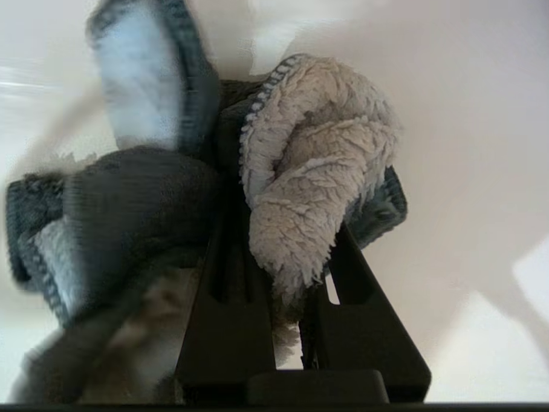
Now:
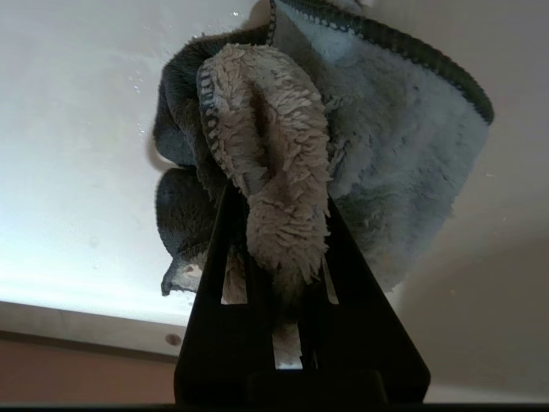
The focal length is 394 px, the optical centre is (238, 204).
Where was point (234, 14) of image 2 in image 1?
out of view
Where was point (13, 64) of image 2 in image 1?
out of view
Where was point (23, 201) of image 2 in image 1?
out of view
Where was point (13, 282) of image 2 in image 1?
out of view
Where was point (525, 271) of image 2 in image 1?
out of view
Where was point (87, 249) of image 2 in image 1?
out of view
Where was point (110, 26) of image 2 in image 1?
out of view
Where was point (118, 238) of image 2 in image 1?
out of view
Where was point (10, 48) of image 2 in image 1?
out of view
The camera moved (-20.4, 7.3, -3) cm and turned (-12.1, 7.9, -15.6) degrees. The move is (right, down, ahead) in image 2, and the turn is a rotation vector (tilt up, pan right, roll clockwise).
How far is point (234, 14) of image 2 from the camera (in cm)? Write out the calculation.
Match in image 1: out of view, so can't triangulate
Depth by eye ≈ 17.5 cm
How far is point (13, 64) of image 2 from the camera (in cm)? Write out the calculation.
Match in image 1: out of view, so can't triangulate
Depth by eye ≈ 19.7 cm
